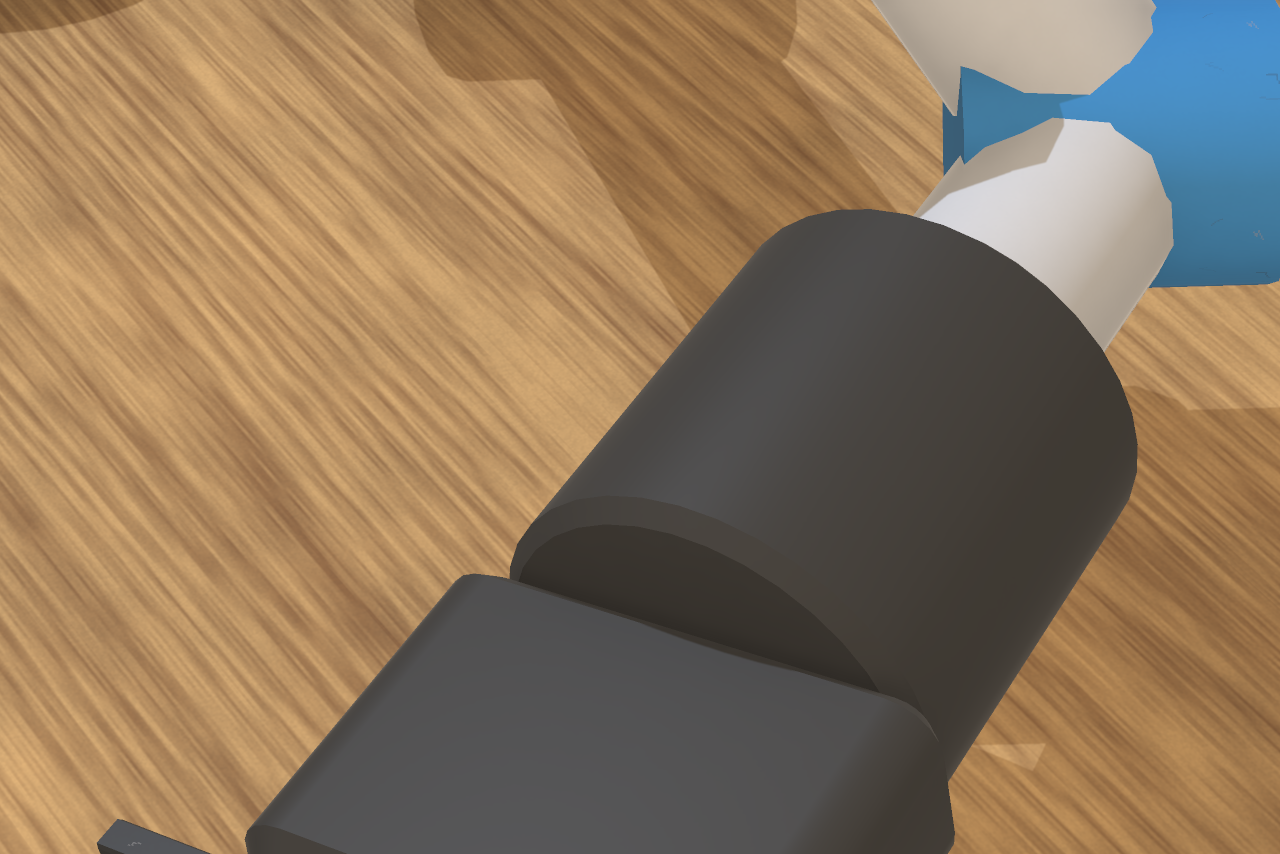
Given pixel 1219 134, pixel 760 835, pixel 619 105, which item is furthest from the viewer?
pixel 619 105

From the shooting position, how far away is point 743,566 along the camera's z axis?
0.426m

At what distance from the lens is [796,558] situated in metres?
0.425

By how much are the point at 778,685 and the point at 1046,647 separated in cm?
14.3

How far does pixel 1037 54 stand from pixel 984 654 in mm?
121

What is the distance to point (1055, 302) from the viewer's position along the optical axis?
1.533ft

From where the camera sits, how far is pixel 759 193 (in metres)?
0.634

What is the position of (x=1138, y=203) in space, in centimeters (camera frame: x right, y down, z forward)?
(8.6, -3.8, 51.1)

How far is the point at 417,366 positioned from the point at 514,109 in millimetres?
74

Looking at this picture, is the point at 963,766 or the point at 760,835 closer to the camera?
the point at 760,835

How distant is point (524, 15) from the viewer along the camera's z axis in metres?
0.671

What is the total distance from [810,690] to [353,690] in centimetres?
15.5

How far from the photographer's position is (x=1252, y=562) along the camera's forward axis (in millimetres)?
570

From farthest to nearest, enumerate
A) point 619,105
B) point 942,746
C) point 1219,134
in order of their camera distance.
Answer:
point 619,105 > point 1219,134 > point 942,746

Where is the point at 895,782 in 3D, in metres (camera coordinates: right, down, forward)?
(0.036, 0.050, 0.416)

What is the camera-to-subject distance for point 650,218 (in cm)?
63.1

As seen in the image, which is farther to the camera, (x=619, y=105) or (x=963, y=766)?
(x=619, y=105)

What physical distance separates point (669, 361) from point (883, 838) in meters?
0.094

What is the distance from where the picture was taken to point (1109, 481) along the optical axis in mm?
473

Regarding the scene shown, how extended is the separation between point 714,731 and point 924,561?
4.1cm

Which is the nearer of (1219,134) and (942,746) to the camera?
(942,746)

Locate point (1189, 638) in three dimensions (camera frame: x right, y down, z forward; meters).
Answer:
(0.103, 0.040, 0.559)

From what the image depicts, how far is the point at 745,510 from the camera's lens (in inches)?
16.89
